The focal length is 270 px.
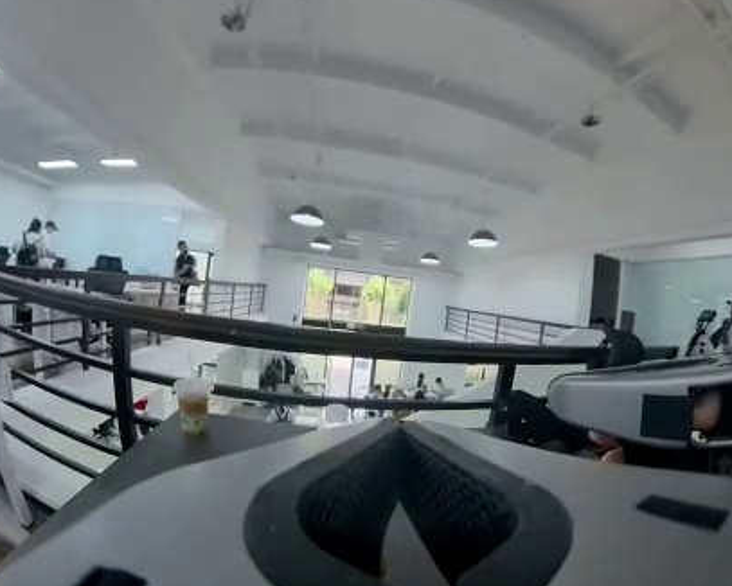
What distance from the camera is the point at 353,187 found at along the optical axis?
5595mm

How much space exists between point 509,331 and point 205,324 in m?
5.644

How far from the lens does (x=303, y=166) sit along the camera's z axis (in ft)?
17.206

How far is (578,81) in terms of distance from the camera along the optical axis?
2.040 metres

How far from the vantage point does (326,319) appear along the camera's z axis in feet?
23.122

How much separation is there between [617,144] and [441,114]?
2.705 m

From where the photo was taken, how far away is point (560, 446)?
628mm

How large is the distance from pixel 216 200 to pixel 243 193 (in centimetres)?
96.5

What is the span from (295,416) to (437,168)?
5415mm

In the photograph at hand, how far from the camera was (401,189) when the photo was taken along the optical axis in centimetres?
562.1

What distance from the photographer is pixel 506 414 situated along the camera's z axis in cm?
72.1

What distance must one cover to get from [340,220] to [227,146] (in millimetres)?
3360

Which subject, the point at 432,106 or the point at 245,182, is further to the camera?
the point at 245,182

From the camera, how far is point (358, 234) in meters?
6.985

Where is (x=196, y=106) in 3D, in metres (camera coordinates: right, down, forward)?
(-2.271, -2.404, 2.910)

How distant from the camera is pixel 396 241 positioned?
717.1cm

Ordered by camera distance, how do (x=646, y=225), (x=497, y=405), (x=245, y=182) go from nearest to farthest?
(x=497, y=405) → (x=646, y=225) → (x=245, y=182)

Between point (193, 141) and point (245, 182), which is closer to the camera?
point (193, 141)

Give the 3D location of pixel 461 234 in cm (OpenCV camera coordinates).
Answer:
(257.0, -159.9, 699.9)

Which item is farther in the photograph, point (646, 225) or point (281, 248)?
point (281, 248)

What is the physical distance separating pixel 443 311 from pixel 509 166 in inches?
167.04

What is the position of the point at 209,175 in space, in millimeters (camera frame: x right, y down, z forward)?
(-2465, -1810, 3817)

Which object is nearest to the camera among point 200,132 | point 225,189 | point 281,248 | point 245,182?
point 200,132
